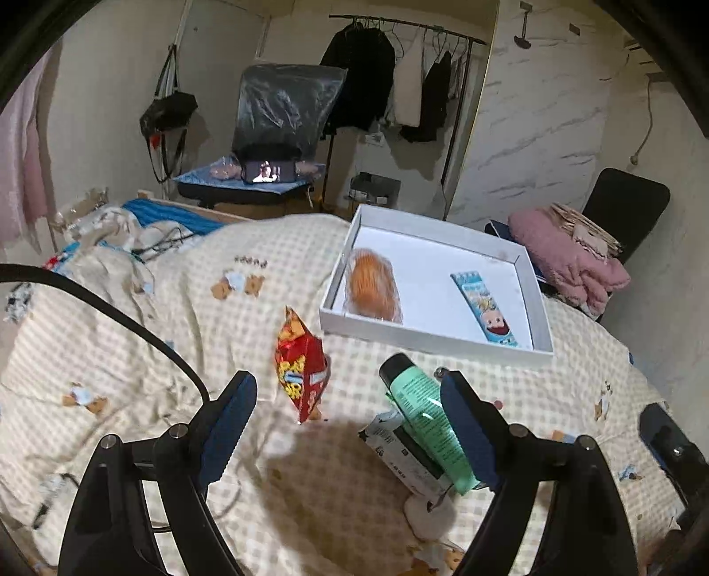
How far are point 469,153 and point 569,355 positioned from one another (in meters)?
1.090

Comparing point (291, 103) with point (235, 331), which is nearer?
point (235, 331)

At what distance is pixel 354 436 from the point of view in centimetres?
22.5

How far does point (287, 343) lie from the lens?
246mm

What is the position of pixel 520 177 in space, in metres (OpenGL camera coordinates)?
(0.809, 0.582, -0.984)

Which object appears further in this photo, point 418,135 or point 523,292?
point 418,135

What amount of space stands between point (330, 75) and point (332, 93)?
9.5 centimetres

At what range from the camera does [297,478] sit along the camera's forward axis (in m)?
0.187

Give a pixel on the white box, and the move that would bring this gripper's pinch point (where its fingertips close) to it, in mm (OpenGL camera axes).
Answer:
(437,339), offset (87, -1, -123)

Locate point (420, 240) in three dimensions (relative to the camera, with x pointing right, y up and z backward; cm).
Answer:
(10.8, 9.2, -38.9)

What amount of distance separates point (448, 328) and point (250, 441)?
0.243 m

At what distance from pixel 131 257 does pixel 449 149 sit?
161.7 cm

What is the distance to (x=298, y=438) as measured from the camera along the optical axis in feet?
0.720

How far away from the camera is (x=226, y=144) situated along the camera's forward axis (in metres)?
1.553

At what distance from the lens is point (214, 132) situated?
1383 millimetres

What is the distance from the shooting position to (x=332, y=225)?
15.49 inches

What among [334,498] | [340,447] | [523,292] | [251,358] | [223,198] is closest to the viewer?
[334,498]

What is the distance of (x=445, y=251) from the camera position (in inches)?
14.95
